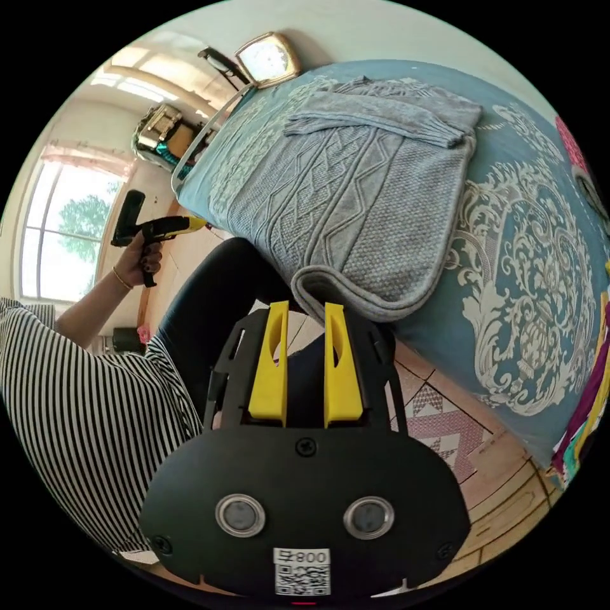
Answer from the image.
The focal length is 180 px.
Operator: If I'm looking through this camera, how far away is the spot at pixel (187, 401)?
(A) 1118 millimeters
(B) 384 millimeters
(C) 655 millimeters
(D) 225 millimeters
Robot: D
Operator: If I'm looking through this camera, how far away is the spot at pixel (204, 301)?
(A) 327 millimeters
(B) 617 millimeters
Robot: A
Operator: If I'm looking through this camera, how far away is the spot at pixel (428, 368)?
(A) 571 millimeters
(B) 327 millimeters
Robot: A
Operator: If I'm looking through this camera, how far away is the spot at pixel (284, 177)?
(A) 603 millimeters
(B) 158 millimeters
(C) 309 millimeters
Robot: C
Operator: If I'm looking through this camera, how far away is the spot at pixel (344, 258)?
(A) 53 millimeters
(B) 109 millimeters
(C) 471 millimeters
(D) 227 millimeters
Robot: D
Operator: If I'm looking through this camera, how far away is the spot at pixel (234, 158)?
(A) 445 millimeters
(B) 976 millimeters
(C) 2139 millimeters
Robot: A
